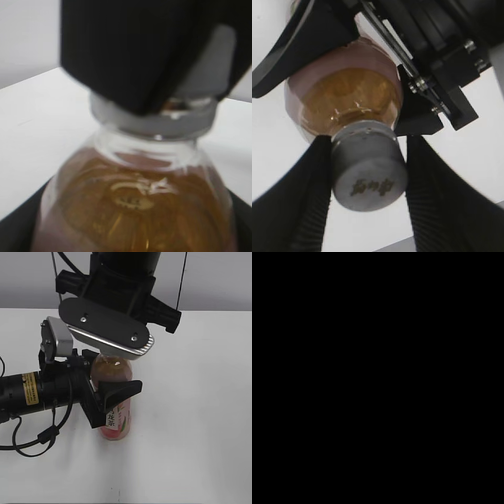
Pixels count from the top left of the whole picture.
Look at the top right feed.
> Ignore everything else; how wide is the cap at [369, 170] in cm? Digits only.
3
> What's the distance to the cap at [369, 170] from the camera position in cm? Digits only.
10
